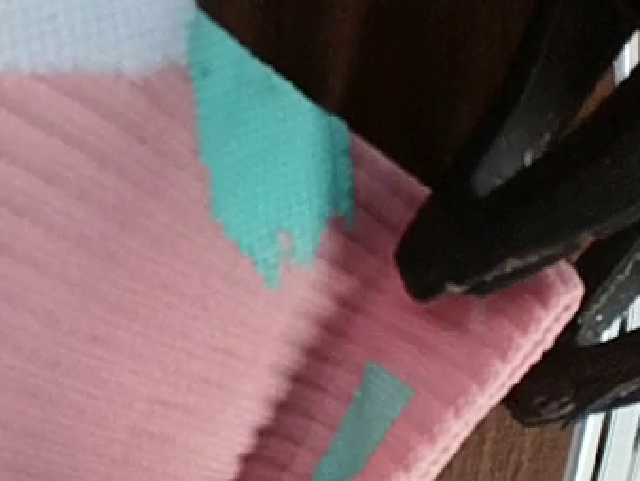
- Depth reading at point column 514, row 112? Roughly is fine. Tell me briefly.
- The camera is 92 mm from point column 514, row 112.
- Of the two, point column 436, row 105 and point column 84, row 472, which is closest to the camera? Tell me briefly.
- Point column 84, row 472 is closer.
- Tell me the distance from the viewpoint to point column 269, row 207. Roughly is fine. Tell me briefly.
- The camera is 91 mm from point column 269, row 207.
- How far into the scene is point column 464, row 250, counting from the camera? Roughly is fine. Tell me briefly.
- 82 mm, roughly.
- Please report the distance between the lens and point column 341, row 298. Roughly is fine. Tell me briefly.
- 99 mm, roughly.
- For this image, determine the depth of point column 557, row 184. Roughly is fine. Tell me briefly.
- Somewhere near 73 mm.
